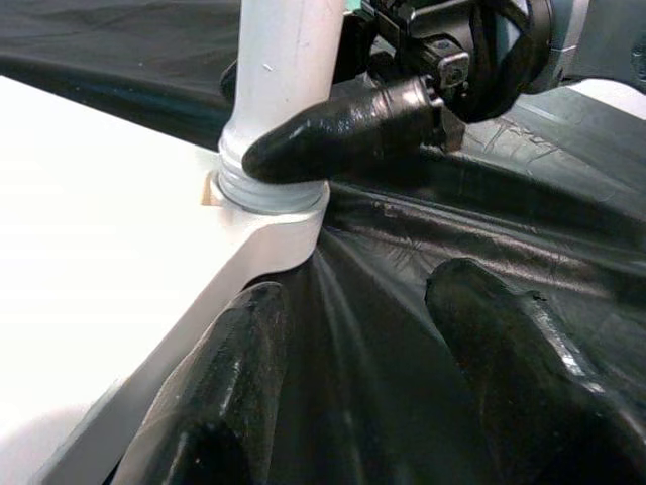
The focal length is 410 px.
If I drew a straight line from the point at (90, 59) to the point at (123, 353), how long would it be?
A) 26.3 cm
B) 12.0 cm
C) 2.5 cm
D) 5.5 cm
A

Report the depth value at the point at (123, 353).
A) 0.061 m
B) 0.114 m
B

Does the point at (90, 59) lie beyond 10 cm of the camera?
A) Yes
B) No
A

